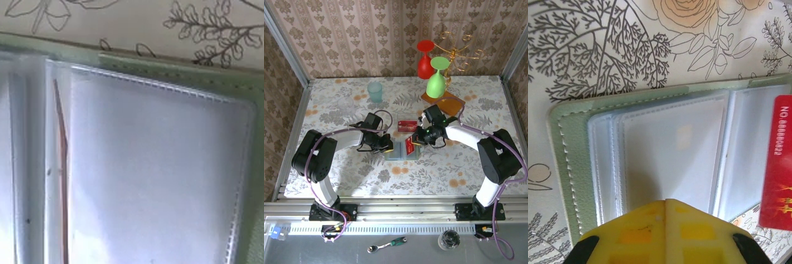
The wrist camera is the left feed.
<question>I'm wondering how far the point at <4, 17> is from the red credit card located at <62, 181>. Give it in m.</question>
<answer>0.057 m</answer>
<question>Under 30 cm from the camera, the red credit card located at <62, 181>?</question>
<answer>Yes</answer>
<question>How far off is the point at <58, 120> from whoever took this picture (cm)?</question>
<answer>14.9 cm</answer>
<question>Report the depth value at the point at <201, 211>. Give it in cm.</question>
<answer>13.3 cm</answer>
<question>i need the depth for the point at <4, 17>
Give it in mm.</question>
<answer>157 mm</answer>
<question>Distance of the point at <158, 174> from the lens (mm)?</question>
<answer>137 mm</answer>
